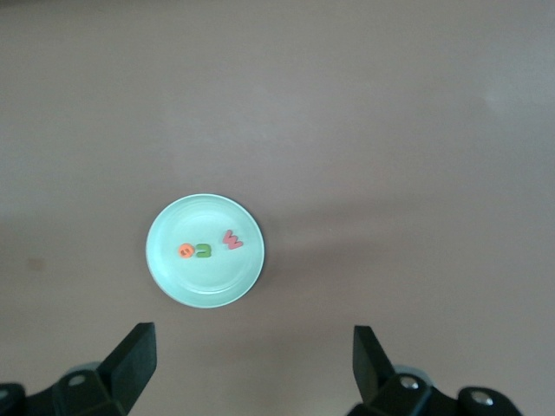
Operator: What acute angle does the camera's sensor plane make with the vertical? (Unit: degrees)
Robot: 83
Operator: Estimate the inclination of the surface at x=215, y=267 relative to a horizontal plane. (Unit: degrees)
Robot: 2
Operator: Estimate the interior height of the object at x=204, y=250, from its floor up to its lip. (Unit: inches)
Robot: 0.8
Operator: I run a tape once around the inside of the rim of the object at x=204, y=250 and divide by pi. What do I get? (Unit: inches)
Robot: 7.3
